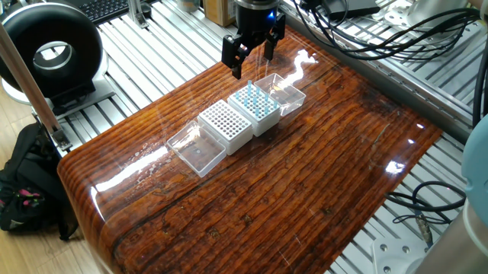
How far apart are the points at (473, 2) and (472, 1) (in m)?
0.002
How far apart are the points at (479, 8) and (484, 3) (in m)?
0.013
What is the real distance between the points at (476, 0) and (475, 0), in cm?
0.1
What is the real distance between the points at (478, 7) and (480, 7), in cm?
0.3
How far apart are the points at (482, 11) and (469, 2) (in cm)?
1.7
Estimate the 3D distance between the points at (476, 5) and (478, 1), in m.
0.008
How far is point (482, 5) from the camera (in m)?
0.355
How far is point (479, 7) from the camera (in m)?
0.363
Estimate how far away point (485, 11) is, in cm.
35.7
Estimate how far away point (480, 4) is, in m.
0.356
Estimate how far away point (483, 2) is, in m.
0.351
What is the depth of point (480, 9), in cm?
36.3
